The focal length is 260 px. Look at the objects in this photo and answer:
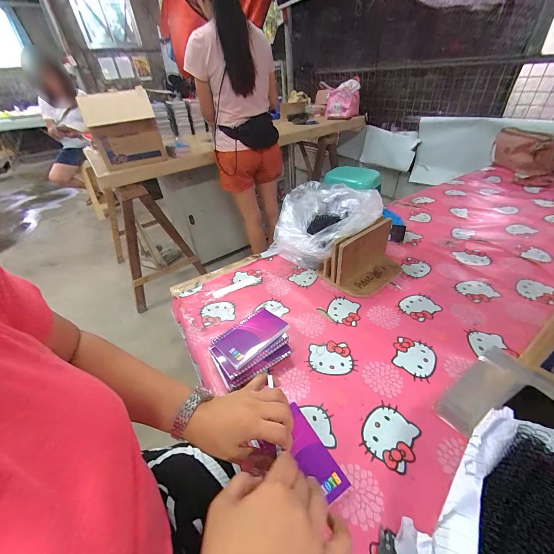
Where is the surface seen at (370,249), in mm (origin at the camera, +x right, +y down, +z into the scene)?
(227, -67, 635)

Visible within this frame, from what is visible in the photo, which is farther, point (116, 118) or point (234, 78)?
point (234, 78)

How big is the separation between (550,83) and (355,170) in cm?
87.9

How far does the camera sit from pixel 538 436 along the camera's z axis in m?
0.290

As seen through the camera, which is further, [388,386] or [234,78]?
[234,78]

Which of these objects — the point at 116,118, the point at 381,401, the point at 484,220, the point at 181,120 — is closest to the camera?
the point at 381,401

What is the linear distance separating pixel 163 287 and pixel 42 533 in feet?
5.927

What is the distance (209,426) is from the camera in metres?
0.319

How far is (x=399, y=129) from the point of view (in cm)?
181.3

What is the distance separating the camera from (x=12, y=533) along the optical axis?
0.465 feet

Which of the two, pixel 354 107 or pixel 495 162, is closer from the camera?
pixel 495 162

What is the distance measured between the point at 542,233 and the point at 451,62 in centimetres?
110.4

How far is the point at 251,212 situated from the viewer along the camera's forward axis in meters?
1.701

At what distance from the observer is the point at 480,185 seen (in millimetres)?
1043

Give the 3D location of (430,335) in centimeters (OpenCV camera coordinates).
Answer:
(30.6, 11.7, 52.0)

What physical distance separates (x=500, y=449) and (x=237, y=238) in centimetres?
172.8

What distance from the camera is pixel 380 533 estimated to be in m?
0.309

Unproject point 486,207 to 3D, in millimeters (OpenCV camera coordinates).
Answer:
(720, -238, 899)

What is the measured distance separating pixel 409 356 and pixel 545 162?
1.129 m

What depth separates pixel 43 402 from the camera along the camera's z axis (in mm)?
197

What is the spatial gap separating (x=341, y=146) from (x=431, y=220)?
4.706ft

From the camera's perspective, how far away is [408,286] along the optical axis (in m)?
0.638

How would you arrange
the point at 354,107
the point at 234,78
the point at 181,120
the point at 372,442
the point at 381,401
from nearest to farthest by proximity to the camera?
the point at 372,442 → the point at 381,401 → the point at 234,78 → the point at 181,120 → the point at 354,107
